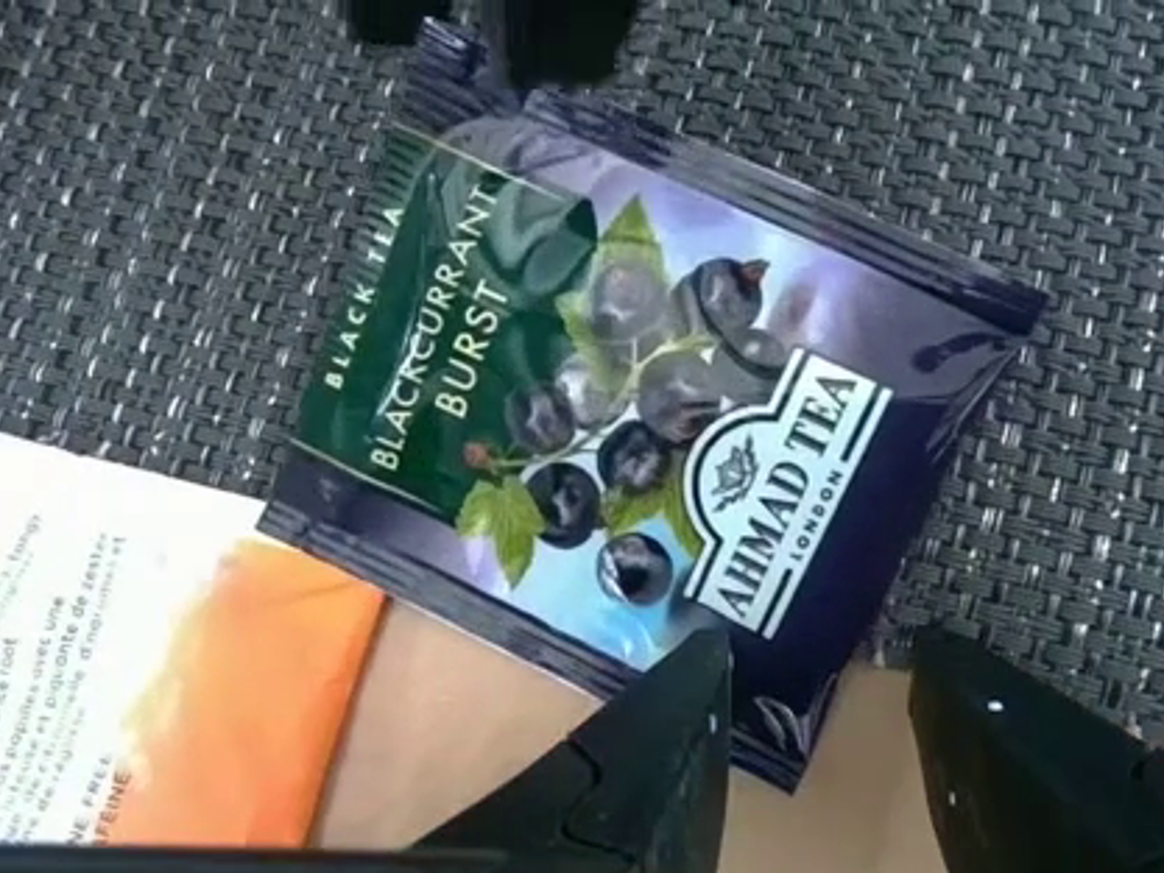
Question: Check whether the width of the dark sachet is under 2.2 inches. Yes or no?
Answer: no

